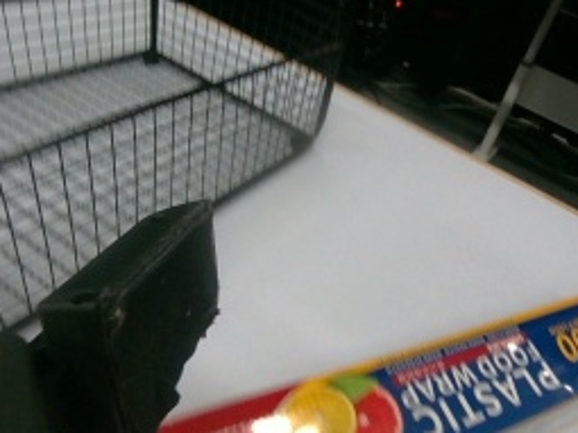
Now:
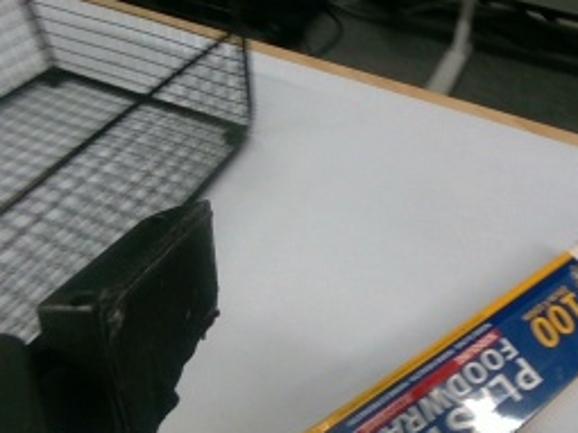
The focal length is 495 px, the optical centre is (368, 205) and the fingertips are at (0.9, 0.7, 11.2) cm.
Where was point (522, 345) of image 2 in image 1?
[546, 352]
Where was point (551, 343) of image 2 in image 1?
[573, 358]
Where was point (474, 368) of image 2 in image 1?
[502, 358]
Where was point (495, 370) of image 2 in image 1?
[520, 365]
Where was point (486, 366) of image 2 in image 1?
[513, 359]
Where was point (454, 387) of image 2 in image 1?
[482, 367]
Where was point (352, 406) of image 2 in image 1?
[391, 360]
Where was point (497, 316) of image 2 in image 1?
[526, 324]
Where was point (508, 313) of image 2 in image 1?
[537, 324]
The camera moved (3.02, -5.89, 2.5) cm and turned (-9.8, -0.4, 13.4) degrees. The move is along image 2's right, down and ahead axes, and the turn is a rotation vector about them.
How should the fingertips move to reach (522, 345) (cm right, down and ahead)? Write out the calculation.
Match in image 1: (546, 352)
Lens distortion: small
Without the rotation = (546, 352) rotated by (9.8, 0.4, -13.4) degrees = (564, 221)
Parallax in y = 221 - 345 = -124 px
Pixels from centre = 221 - 205 = 16 px
Depth = (focal length * move down - pixels from centre * move ahead) / parallax = (495 * (-5.89) - 16 * 2.5) / (-124) = (-2915.55 - 40) / (-124) = -2955.55 / (-124) = 23.8 cm
Right of the camera = (x - centre x) * depth / focal length = (522 - 368) * 23.8 / 495 = 7.4 cm
Down from the camera = (y - centre y) * depth / focal length = (345 - 205) * 23.8 / 495 = 6.7 cm
Offset = (right, down, depth) - fingertips = (7.4, 6.7, 23.8) - (0.9, 0.7, 11.2) = (6.5, 6.0, 12.6) cm
Between the fingers? no
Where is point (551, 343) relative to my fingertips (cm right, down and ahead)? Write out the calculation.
Match in image 1: (573, 358)
Lens distortion: small
Without the rotation = (573, 358) rotated by (9.8, 0.4, -13.4) degrees = (591, 220)
Parallax in y = 220 - 343 = -123 px
Pixels from centre = 220 - 205 = 15 px
Depth = (focal length * move down - pixels from centre * move ahead) / parallax = (495 * (-5.89) - 15 * 2.5) / (-123) = (-2915.55 - 37.5) / (-123) = -2953.05 / (-123) = 24.0 cm
Right of the camera = (x - centre x) * depth / focal length = (551 - 368) * 24.0 / 495 = 8.9 cm
Down from the camera = (y - centre y) * depth / focal length = (343 - 205) * 24.0 / 495 = 6.7 cm
Offset = (right, down, depth) - fingertips = (8.9, 6.7, 24.0) - (0.9, 0.7, 11.2) = (8.0, 6.0, 12.8) cm
Between the fingers? no
